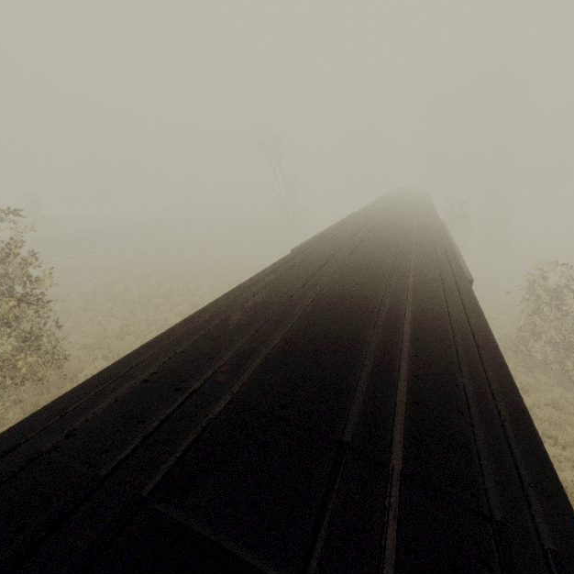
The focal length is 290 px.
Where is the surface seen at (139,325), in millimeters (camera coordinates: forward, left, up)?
(13069, 6535, -1730)

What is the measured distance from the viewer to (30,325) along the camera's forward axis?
7311 millimetres

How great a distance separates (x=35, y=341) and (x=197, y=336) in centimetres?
731

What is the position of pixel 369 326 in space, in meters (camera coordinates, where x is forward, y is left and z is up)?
(3.13, -0.89, -0.42)

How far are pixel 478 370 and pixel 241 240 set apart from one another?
998 inches

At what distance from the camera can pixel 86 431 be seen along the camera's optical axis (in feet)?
6.25

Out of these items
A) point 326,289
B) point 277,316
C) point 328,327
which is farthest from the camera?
point 326,289

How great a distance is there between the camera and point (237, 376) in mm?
2314

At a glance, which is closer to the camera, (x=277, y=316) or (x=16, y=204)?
(x=277, y=316)

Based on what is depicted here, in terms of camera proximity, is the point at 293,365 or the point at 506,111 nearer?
the point at 293,365

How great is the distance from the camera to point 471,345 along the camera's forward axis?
3224mm

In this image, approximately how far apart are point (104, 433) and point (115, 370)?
82cm

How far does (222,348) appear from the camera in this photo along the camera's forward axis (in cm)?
273

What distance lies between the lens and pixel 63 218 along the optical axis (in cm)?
3298

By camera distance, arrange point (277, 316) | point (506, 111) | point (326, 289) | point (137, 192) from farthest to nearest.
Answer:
point (137, 192), point (506, 111), point (326, 289), point (277, 316)

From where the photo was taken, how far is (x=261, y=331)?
2.99 m

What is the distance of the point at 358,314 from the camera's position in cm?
335

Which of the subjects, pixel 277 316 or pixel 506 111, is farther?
pixel 506 111

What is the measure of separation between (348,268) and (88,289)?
15718mm

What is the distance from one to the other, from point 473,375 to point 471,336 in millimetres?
834
